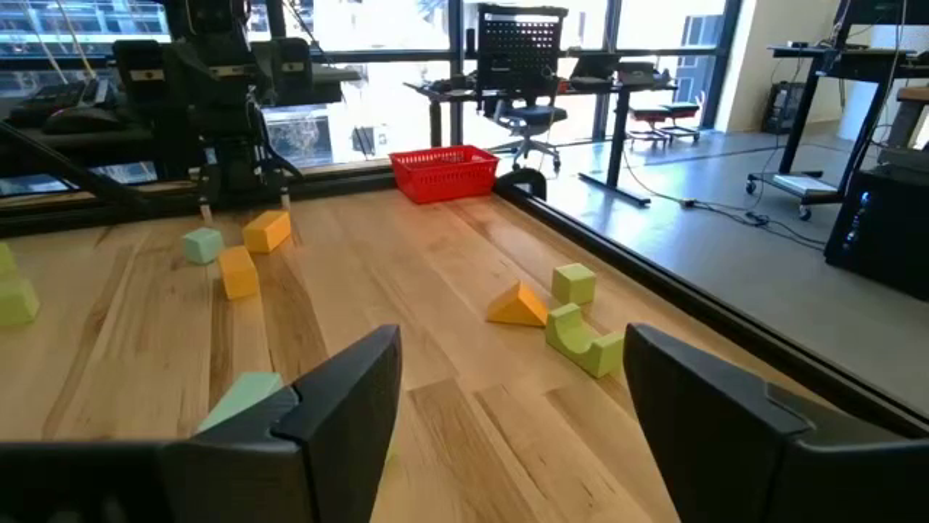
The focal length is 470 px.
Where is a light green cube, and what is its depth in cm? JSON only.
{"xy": [572, 276], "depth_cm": 44.8}
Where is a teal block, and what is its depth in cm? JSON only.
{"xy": [205, 246], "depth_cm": 52.4}
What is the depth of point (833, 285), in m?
2.338
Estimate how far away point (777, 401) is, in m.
0.067
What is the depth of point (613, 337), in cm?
36.2
